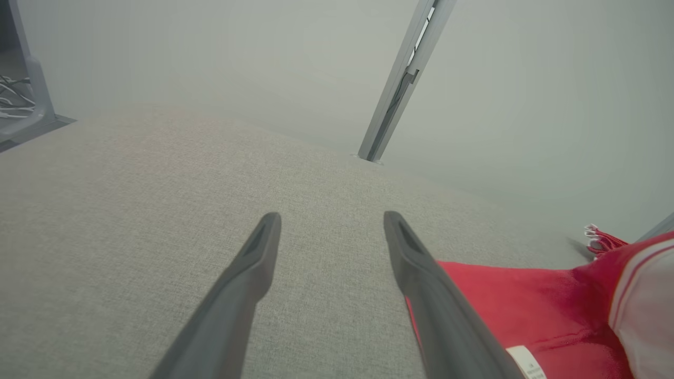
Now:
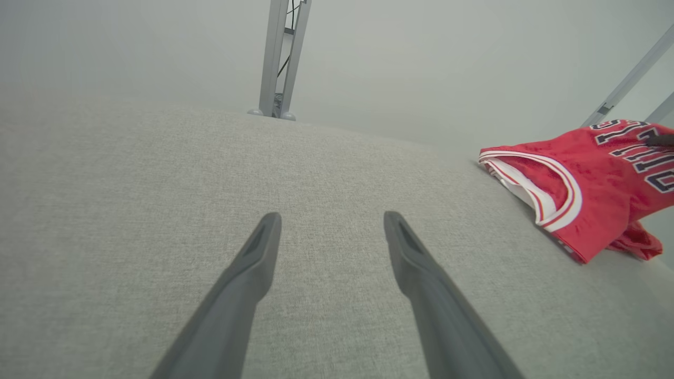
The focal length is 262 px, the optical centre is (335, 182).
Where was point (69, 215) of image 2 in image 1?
[290, 199]
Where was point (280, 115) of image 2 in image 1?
[372, 160]
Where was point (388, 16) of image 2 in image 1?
[477, 96]
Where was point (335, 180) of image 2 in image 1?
[427, 212]
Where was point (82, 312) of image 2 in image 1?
[307, 244]
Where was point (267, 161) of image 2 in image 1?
[383, 192]
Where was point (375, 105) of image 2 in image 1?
[454, 163]
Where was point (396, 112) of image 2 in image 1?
[473, 172]
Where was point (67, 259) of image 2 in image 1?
[295, 219]
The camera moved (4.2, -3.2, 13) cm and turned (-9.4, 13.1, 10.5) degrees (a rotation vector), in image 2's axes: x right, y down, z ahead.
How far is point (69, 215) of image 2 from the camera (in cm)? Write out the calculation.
Match in image 1: (290, 199)
Lens distortion: too large to triangulate
Depth by eye ≈ 14.9 cm
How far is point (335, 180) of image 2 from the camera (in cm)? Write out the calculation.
Match in image 1: (427, 212)
Lens distortion: small
Corrected for the turn = (427, 212) rotated by (9.4, -13.1, -10.5) degrees = (364, 157)
Disparity in x = 364 − 335 = 29 px
Pixels from centre = 364 − 335 = 29 px
Depth = (focal length × move right − pixels from centre × move ahead) / disparity = (262 × 4.2 − 29 × 13) / 29 = (1100.4 − 377) / 29 = 723.4 / 29 = 24.9 cm
